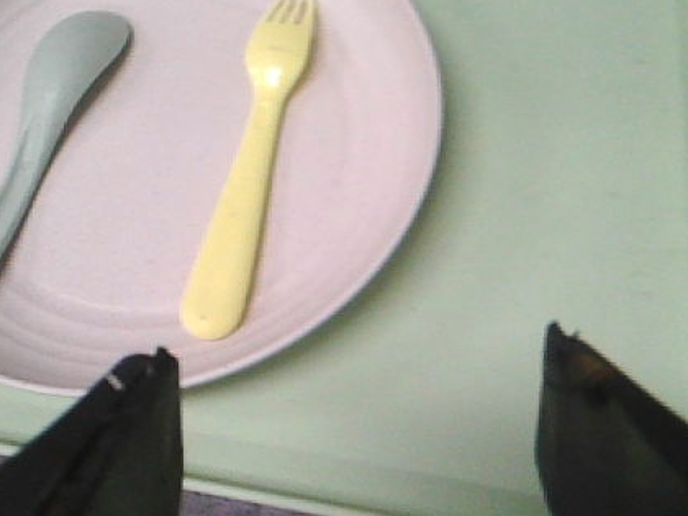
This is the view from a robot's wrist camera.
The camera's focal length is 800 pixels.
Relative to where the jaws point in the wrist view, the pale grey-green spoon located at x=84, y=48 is 6 millimeters up.
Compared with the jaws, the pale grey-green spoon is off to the left.
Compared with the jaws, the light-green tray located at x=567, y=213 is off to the right.
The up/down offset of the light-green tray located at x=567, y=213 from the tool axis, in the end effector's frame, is 45 millimeters down.
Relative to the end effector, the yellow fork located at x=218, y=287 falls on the left.
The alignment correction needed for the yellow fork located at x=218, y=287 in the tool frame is 47 millimeters left and 65 millimeters down.
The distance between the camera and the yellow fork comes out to 290 millimeters.
